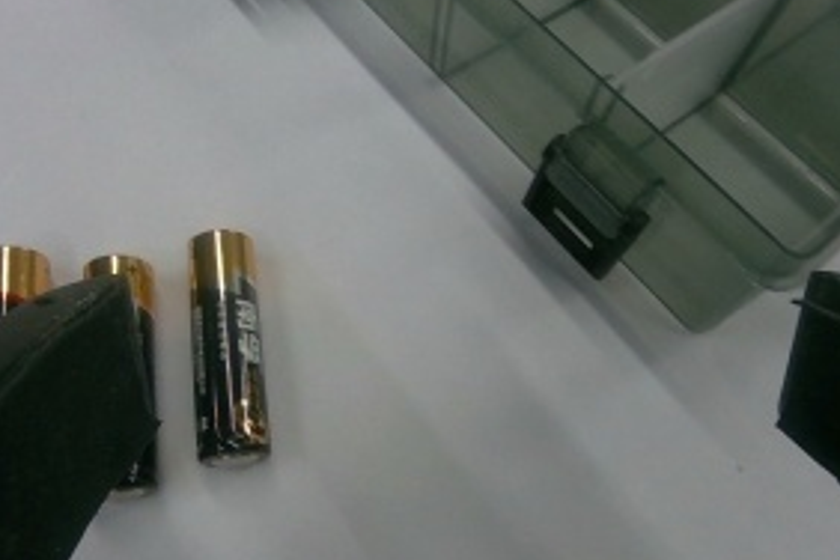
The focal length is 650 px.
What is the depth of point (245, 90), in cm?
17.0
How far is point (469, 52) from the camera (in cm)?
15.4
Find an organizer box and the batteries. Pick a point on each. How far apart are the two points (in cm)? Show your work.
Organizer box: pixel (740, 117), depth ≈ 17.7 cm
Batteries: pixel (227, 344), depth ≈ 12.9 cm
Difference across the image ≈ 14.0 cm
Depth difference = 17.7 - 12.9 = 4.8 cm
Distance = √(difference across the image² + depth difference²) = √(14.0² + 4.8²) = 14.8 cm
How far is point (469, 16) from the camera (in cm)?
14.5
